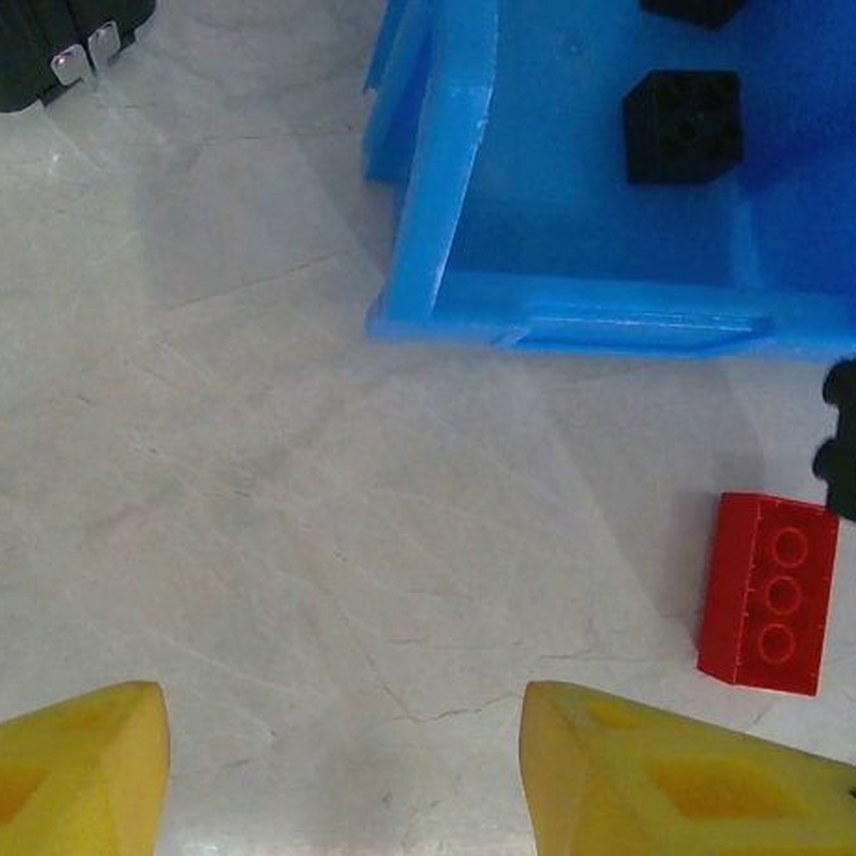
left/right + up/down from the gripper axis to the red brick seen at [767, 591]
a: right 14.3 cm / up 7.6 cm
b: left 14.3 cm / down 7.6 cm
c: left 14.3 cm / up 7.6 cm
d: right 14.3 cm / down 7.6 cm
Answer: d
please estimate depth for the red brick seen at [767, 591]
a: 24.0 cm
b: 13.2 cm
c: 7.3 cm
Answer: a
